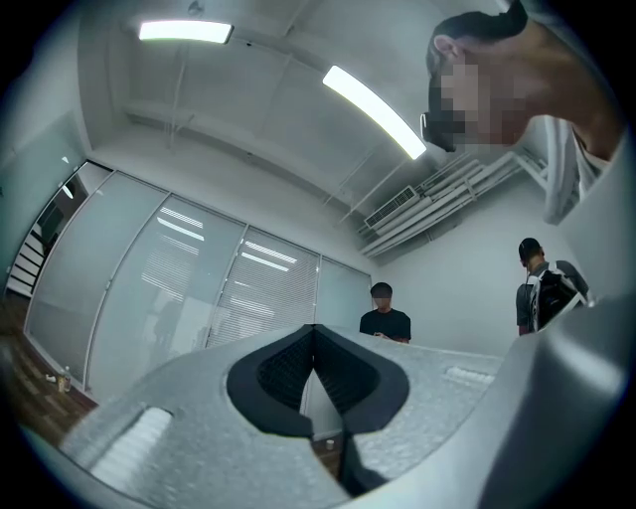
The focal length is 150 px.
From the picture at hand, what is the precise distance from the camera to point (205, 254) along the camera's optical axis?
1.36 metres

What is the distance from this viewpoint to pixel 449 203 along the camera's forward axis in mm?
1708

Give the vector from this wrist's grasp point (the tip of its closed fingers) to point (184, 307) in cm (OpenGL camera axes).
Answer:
(-121.1, -43.8, -93.9)

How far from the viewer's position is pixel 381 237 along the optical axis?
2478 millimetres

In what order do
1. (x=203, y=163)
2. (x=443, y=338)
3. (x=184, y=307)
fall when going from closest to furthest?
(x=184, y=307)
(x=443, y=338)
(x=203, y=163)

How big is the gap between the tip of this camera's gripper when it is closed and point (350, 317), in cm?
214.5

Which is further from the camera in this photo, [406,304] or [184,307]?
[406,304]

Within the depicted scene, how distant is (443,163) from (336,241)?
6.965 ft

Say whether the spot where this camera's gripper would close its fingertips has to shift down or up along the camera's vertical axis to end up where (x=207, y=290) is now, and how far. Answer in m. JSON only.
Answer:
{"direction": "down", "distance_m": 0.306}

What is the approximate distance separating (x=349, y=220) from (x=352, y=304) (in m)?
1.73

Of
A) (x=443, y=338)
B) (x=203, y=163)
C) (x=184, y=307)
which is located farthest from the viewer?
(x=203, y=163)

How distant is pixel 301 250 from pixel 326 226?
759 millimetres

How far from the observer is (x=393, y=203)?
78.89 inches

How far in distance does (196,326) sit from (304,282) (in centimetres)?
127.1

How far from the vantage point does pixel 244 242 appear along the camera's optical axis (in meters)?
1.68

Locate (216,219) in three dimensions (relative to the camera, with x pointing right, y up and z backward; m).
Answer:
(-1.215, 0.411, -1.580)

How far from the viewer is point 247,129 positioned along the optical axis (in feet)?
5.61

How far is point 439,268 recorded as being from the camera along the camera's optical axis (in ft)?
6.33

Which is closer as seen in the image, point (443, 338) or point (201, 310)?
point (201, 310)

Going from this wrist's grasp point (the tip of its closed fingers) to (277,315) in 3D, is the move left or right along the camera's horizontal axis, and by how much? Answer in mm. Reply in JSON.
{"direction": "left", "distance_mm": 435}

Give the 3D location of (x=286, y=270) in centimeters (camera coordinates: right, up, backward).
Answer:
(-37.9, -21.6, -181.7)

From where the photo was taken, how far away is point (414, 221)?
201.7 centimetres

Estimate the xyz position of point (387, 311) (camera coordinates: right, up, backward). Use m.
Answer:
(0.674, -0.566, -1.325)

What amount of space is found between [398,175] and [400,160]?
0.872 ft

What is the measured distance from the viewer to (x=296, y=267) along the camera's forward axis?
1910 millimetres

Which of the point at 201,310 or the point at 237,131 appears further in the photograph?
the point at 237,131

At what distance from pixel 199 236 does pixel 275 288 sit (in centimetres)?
104.3
